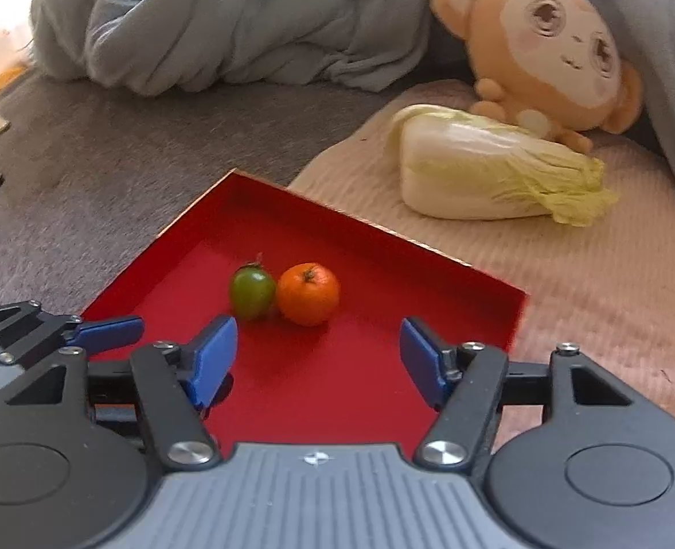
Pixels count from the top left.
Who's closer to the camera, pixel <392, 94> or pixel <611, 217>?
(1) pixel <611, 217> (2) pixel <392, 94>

(1) pixel <611, 217>

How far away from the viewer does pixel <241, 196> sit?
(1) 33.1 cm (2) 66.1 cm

(1) 33.1 cm

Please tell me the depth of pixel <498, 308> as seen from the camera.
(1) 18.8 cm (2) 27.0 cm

(2) 27.0 cm

